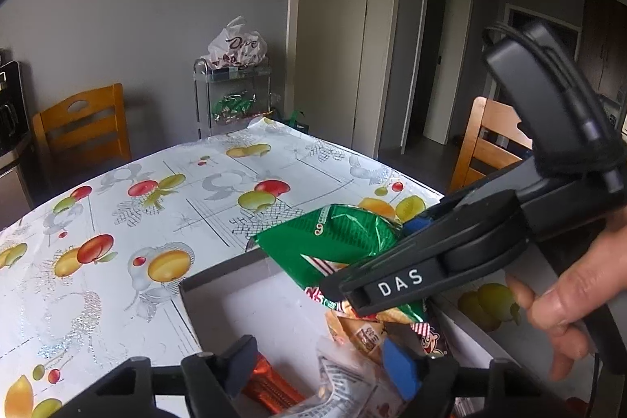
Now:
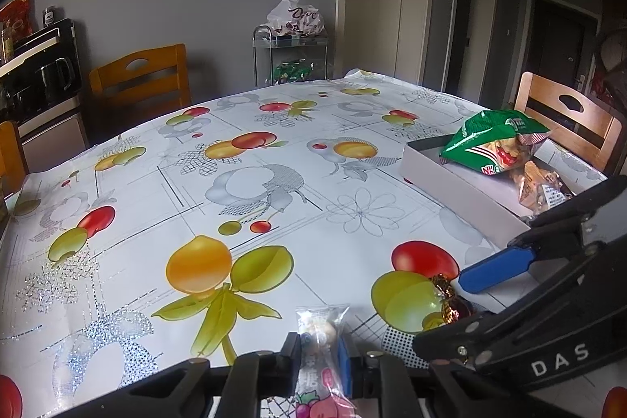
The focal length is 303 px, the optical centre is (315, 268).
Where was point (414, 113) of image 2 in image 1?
[288, 183]
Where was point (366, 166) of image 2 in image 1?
[162, 296]
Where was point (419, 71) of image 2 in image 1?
[381, 93]
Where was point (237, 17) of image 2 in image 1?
[178, 49]
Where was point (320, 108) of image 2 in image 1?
[181, 189]
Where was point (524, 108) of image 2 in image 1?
[473, 141]
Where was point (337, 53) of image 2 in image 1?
[288, 80]
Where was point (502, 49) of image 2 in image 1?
[476, 65]
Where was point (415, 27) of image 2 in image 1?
[379, 47]
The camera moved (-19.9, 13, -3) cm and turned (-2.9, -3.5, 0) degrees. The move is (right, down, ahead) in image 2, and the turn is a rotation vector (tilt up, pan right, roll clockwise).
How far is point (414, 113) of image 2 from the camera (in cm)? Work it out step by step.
Match in image 1: (288, 183)
Lens distortion: too large to triangulate
Depth by eye ≈ 48.8 cm
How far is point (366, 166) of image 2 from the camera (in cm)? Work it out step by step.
Match in image 1: (162, 296)
Lens distortion: too large to triangulate
Depth by eye ≈ 32.7 cm
